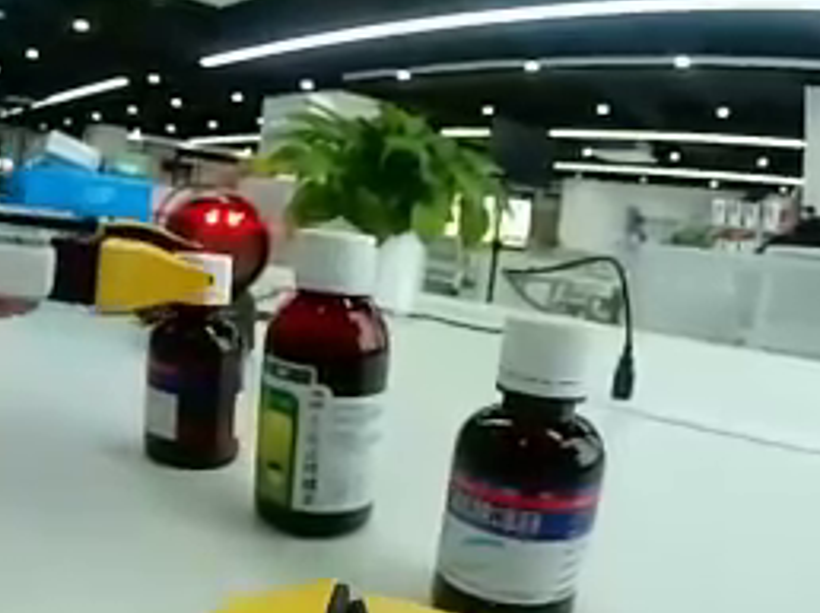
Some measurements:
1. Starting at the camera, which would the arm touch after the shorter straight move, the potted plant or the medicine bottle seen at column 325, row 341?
the medicine bottle
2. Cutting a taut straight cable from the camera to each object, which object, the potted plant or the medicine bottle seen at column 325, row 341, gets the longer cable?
the potted plant
